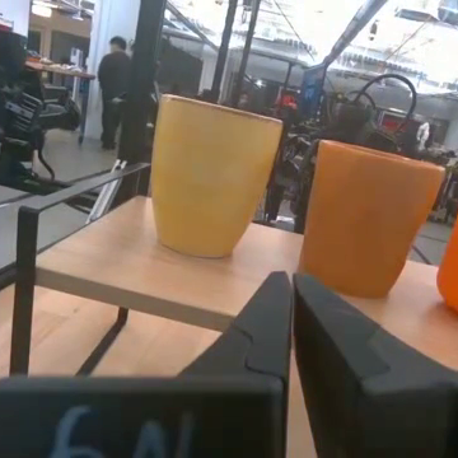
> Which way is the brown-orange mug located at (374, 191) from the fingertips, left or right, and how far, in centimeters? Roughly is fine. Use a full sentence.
To line the gripper up with the brown-orange mug located at (374, 191), it needs to move 8 centimeters to the right.
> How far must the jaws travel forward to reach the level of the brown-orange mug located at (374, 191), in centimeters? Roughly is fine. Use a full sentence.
The fingertips would draw even with the brown-orange mug located at (374, 191) after a forward move of 17 centimeters.
